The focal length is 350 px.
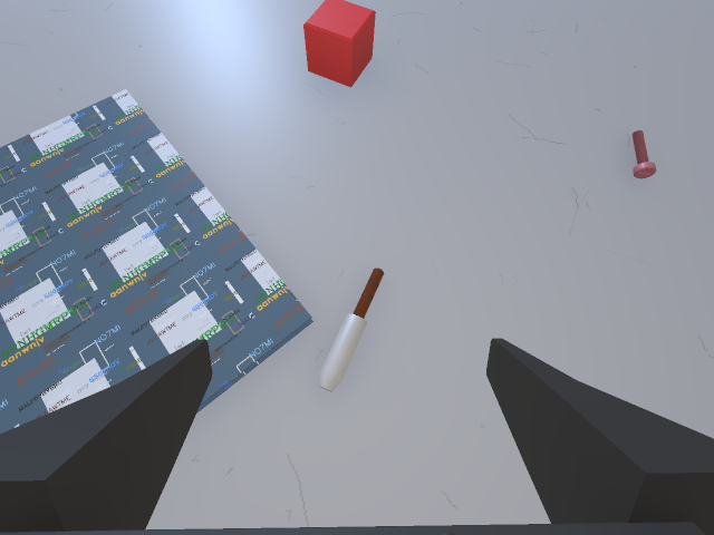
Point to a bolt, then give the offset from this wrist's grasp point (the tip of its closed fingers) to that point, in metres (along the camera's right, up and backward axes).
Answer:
(642,157), offset (0.188, 0.106, -0.090)

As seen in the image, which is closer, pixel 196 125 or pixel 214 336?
pixel 214 336

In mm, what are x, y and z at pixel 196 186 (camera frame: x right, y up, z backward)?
(-94, 47, -205)

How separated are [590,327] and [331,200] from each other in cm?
16.2

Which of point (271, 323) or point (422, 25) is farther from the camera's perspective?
point (422, 25)

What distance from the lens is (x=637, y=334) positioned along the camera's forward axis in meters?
0.19

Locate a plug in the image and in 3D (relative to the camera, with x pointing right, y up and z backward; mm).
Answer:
(348, 337), at (-4, -34, -171)

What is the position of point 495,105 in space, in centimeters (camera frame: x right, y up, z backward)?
(10.0, 11.7, -25.2)

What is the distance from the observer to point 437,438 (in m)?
0.17

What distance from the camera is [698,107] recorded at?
0.26 m

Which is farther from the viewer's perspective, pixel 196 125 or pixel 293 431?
pixel 196 125

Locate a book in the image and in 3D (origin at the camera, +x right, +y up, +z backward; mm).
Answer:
[122,265], at (-123, 1, -184)

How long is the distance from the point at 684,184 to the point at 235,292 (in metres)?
0.29

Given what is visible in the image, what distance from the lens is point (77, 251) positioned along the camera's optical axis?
0.19 m

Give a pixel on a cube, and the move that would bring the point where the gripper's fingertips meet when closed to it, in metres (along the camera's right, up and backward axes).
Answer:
(339, 40), offset (-0.009, 0.181, -0.088)

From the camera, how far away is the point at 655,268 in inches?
8.04

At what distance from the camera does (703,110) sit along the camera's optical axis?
25.7 cm

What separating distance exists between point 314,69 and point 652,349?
273 mm

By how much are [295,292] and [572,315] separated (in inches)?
5.98

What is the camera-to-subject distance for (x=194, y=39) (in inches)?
10.59

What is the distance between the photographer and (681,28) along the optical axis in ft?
0.97
